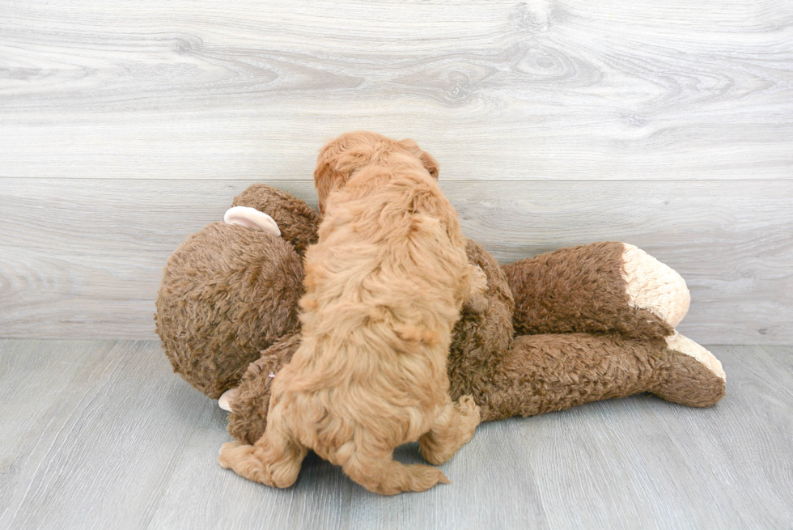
Of the brown teddy bear at pixel 494,330 and the puppy at pixel 371,326, the one with the larger depth is the brown teddy bear.
Straight-line distance, the brown teddy bear at pixel 494,330 to the puppy at pixel 371,326: 8in.
The depth of the point at 13,85 is 31in.
The point at 206,78 lies at roughly 31in from the camera.
Seen from the camera, the point at 545,150 lies at a depth of 32in.
In the real scene, the point at 22,346 and the point at 545,150 are separated by 27in, point to point.
